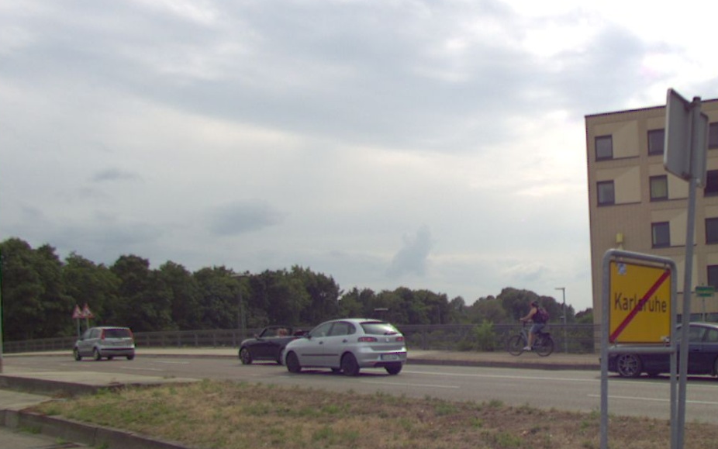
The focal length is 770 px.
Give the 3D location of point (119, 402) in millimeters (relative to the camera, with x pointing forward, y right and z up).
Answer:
(13244, -3914, -2886)

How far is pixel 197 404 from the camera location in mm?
12239

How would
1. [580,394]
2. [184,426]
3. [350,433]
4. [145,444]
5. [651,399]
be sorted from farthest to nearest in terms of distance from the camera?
1. [580,394]
2. [651,399]
3. [184,426]
4. [145,444]
5. [350,433]

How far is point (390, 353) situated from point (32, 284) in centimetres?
7418

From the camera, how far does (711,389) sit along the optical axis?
1513cm

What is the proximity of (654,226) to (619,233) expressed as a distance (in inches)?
83.4

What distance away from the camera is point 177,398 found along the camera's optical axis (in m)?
13.4

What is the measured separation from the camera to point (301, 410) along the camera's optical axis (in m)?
10.7

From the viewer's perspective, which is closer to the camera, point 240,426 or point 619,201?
point 240,426

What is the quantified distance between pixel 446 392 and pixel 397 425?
6172 millimetres

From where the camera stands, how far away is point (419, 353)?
62.1 feet

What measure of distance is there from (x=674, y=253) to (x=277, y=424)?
39.7 m

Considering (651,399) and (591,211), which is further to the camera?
(591,211)

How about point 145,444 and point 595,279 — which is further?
point 595,279

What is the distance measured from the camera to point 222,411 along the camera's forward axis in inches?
446

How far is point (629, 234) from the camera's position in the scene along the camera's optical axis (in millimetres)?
45562

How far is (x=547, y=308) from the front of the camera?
83.5 ft

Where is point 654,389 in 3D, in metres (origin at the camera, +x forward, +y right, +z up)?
(15.17, 6.12, -3.30)

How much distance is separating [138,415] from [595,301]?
38.9 metres

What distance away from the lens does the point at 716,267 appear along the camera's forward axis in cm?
4306

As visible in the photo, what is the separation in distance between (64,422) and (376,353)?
8.31m

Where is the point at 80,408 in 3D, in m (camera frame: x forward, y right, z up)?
(12.61, -4.31, -2.83)

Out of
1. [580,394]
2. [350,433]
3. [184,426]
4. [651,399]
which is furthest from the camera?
[580,394]
